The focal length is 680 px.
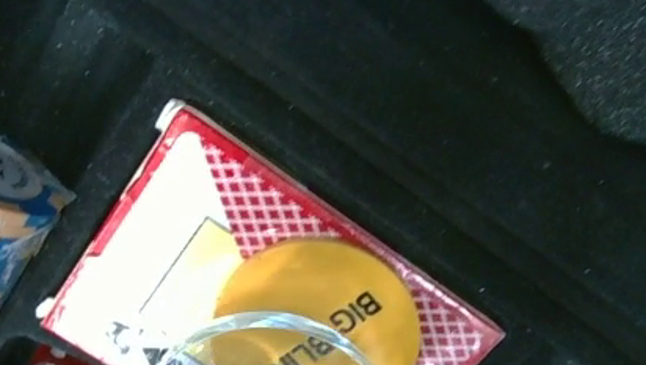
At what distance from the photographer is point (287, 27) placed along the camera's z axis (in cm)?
10.5

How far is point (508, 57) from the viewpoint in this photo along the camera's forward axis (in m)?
0.12

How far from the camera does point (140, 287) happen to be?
0.507ft

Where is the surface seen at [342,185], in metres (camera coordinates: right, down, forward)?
(0.004, 0.001, 0.135)

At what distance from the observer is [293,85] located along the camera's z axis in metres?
0.11

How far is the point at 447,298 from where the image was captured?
6.11 inches

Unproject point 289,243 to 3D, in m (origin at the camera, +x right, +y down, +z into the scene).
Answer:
(-0.008, 0.014, 0.149)

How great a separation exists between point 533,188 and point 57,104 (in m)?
0.11

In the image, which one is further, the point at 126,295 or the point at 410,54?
the point at 126,295

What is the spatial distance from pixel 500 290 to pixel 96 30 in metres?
0.11

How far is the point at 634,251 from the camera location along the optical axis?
0.379 ft

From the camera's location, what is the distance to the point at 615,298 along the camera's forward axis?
11.6 centimetres

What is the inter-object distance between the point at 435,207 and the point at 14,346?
0.11m

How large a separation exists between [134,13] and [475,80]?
6.1 centimetres

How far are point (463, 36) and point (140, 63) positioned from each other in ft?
0.24

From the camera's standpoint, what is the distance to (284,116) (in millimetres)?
130

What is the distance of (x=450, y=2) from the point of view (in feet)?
0.39

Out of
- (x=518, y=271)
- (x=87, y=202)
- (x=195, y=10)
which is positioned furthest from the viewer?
(x=87, y=202)

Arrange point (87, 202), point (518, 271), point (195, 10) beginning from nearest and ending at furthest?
point (195, 10)
point (518, 271)
point (87, 202)

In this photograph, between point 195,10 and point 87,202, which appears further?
point 87,202

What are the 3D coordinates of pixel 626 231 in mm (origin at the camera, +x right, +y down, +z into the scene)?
(50, 8, 115)

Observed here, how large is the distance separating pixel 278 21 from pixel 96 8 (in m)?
0.04

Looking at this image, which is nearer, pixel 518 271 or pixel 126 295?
pixel 518 271
